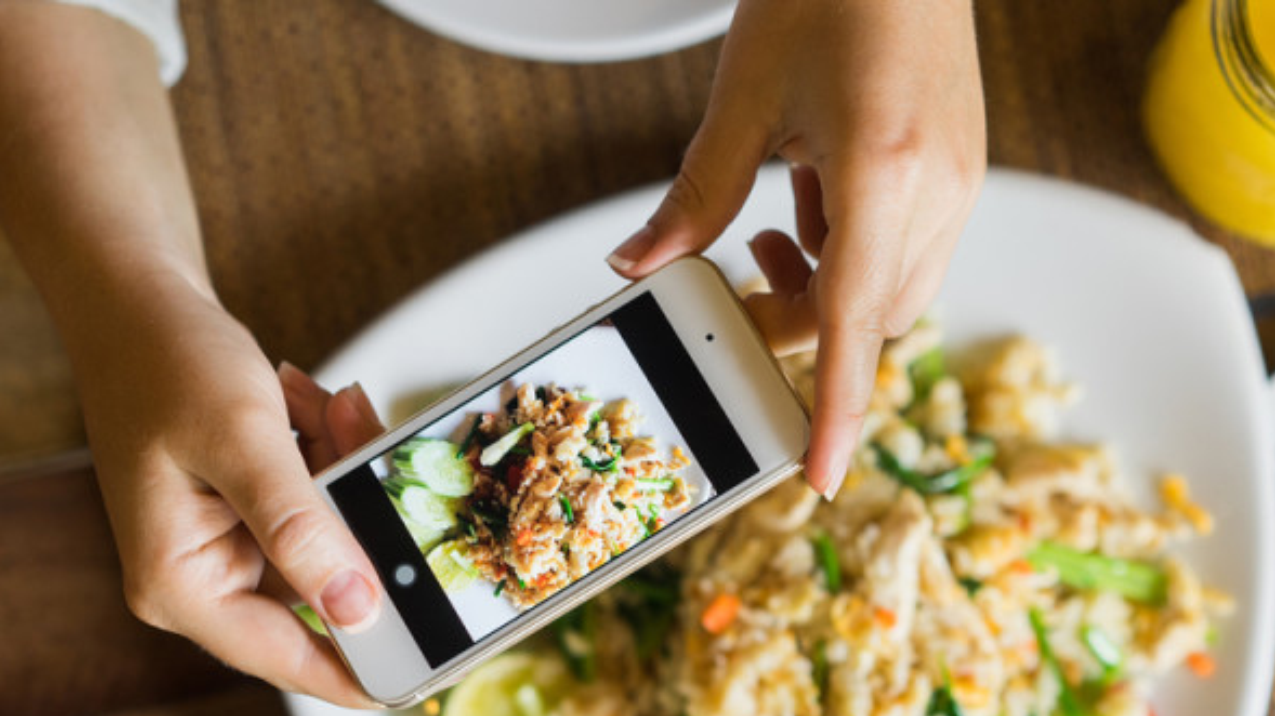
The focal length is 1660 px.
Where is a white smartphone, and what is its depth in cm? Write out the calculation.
Pixel: (559, 474)
Opposite edges: (330, 634), (758, 336)
Span in pixels = sqrt((758 - 330)^2 + (634 - 336)^2) = 522 px
True span: about 13.7 cm
Depth = focal length * true span / span in pixels = 1660 * 13.7 / 522 = 43.6 cm
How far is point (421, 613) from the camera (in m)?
0.44
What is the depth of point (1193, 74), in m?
0.54
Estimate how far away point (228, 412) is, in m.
0.43
